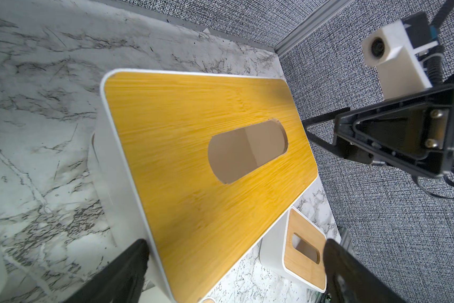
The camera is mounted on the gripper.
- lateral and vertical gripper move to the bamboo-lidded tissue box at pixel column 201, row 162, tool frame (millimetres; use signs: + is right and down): -20, -28
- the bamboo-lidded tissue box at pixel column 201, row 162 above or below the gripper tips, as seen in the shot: above
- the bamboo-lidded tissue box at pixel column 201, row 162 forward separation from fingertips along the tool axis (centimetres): 3.5
